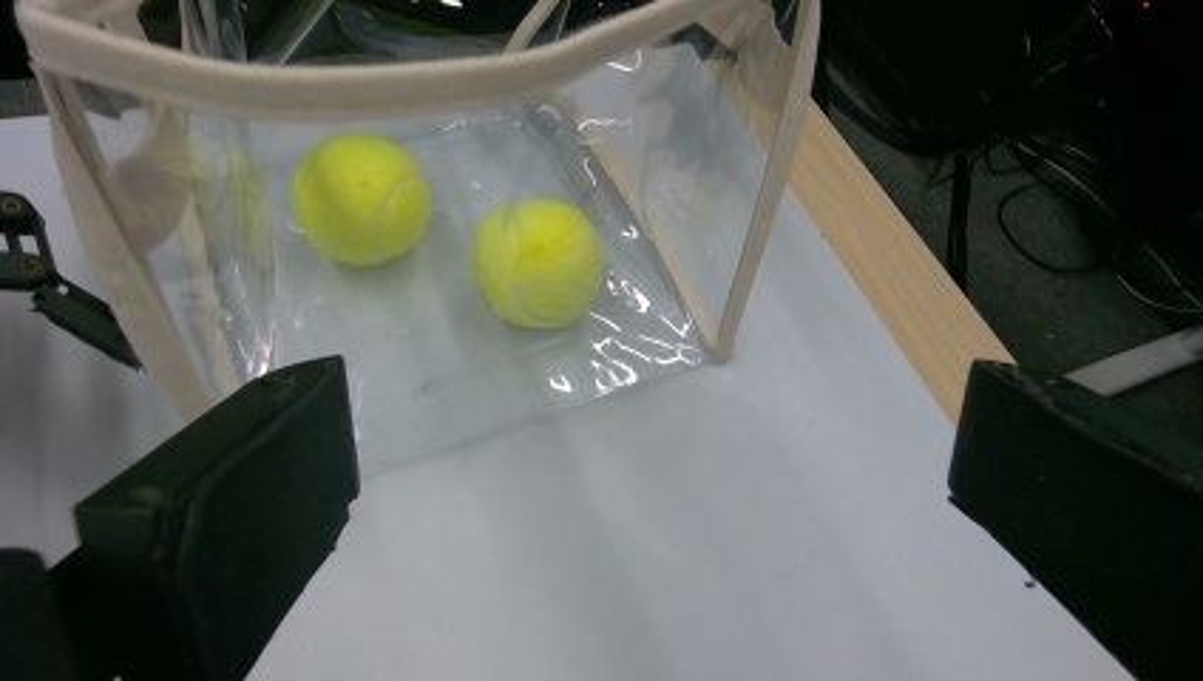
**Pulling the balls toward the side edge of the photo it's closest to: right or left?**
left

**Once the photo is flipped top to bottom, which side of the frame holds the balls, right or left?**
left

